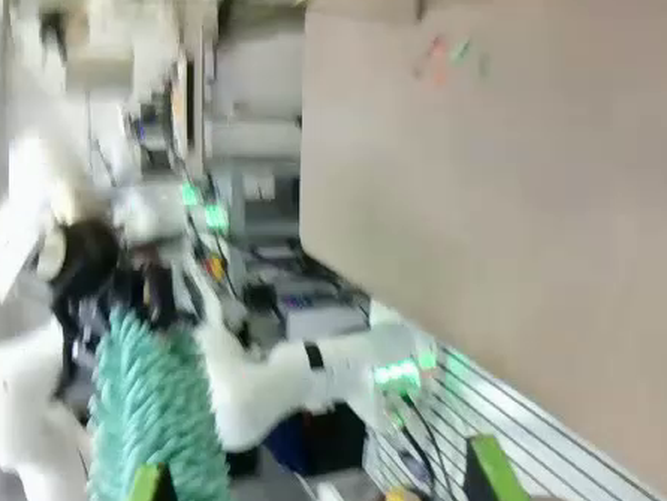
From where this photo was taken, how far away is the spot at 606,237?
Its depth is about 425 mm.
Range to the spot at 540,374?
505 mm, roughly.
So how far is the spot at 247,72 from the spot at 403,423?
Roughly 2280 mm.
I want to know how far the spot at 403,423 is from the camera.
Looks like 883 mm.
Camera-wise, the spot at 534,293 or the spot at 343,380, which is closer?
That's the spot at 534,293.
